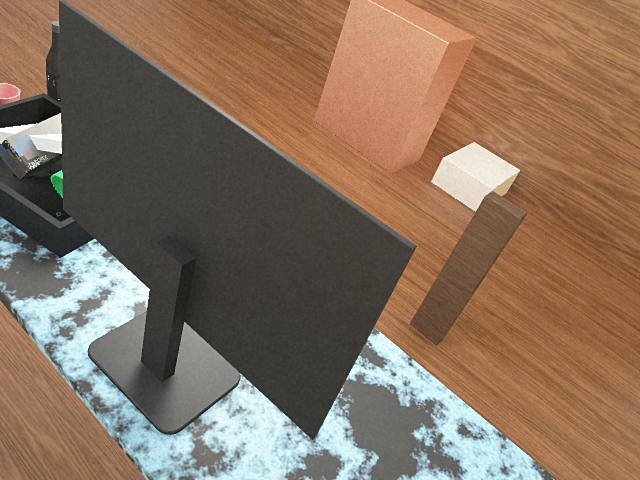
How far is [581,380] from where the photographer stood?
2.523 metres

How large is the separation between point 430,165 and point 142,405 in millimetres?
3194

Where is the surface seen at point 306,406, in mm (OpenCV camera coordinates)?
(-18, 219, 704)

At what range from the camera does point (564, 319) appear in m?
2.844

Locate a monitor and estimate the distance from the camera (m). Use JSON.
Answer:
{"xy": [219, 245], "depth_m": 0.688}

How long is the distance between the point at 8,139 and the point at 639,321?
3199 mm

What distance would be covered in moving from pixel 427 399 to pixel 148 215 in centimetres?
61.7

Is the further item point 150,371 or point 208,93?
point 208,93

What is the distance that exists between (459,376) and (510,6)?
238.4 cm

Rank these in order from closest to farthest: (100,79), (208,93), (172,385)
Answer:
(100,79) → (172,385) → (208,93)

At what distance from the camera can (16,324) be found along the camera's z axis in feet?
6.257

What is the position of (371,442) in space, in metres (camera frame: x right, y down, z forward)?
(0.088, 0.346, 0.913)

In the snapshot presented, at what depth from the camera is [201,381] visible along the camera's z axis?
897 millimetres

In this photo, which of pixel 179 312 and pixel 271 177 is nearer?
pixel 271 177

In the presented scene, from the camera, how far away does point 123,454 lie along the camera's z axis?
167.3 centimetres

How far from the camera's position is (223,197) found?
2.125 feet

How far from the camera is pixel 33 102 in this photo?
1.266 m

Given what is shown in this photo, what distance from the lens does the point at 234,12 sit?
189.76 inches
